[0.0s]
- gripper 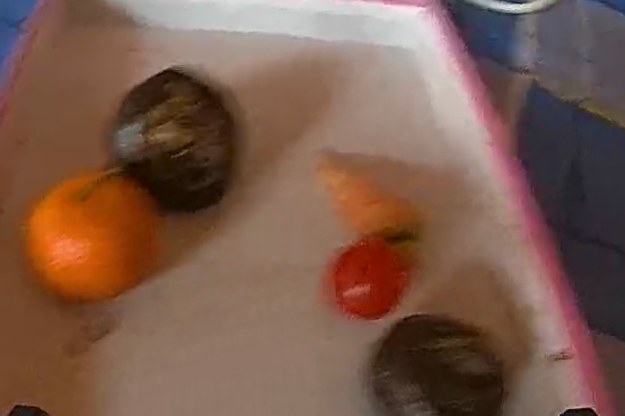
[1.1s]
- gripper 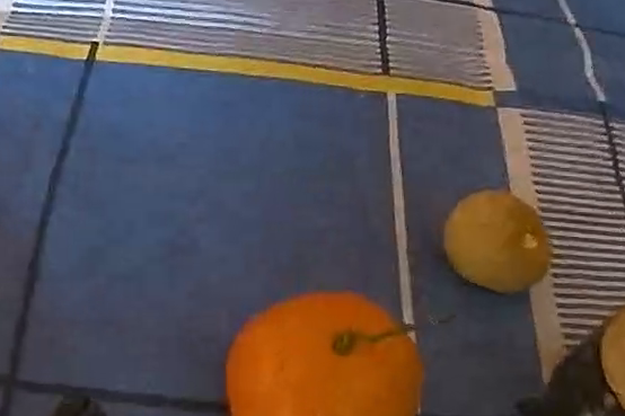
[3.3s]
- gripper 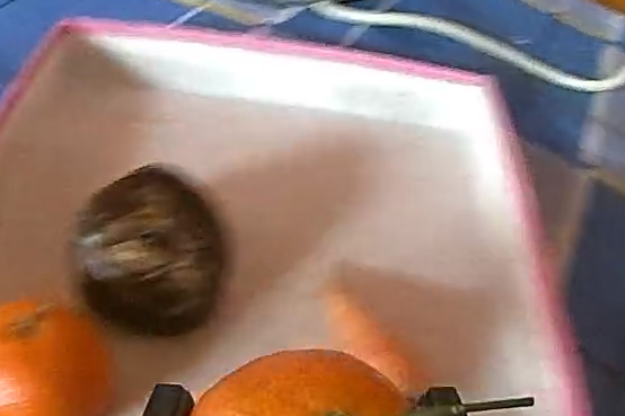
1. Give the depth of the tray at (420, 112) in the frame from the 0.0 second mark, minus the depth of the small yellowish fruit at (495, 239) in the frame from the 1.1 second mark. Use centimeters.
14.3 cm
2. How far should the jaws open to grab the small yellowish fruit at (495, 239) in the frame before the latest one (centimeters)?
Approximately 2.8 cm
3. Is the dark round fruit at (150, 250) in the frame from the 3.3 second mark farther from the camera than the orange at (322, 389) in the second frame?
Yep
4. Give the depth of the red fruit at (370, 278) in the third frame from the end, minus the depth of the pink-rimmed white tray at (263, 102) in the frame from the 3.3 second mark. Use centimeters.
-8.4 cm
